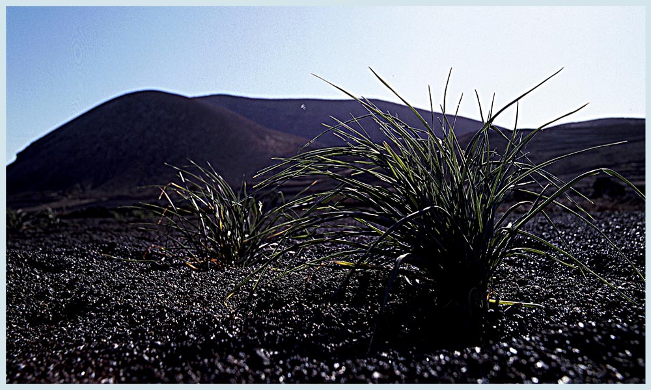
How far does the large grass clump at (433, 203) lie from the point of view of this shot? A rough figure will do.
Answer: Somewhere near 103 centimeters.
